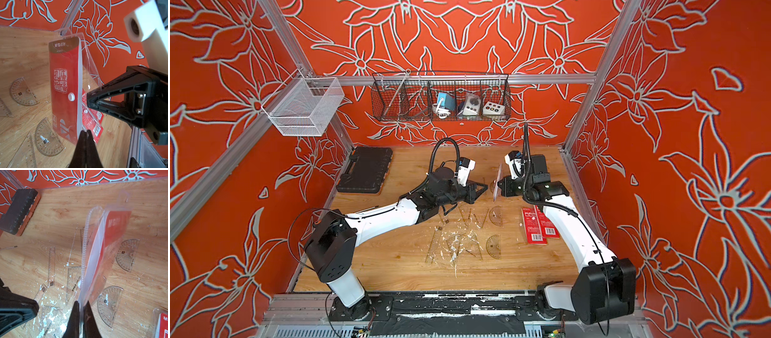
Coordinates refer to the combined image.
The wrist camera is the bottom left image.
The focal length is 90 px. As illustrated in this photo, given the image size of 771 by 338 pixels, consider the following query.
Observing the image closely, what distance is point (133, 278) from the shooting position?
271mm

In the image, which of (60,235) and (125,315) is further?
(60,235)

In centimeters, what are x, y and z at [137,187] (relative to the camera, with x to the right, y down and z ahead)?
(20.0, -23.3, 35.1)

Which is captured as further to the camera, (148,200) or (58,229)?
(58,229)

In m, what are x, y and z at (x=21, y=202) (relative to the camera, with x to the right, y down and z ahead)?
(-0.348, -0.271, 0.513)

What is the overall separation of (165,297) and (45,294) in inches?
14.58

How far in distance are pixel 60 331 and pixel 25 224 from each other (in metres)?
0.514

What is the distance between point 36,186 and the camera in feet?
2.023

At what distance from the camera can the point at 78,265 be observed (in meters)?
0.344

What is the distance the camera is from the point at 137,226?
31.0 cm

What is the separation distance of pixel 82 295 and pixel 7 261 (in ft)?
1.921

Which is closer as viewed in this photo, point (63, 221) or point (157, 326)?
point (157, 326)

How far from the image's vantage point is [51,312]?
0.327 metres

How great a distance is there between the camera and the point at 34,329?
0.331 meters

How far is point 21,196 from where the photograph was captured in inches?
21.05

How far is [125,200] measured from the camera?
1.157 feet

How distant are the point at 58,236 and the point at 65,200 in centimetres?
18.9

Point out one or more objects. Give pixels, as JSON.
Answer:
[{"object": "scalloped clear strip", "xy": [85, 242]}]
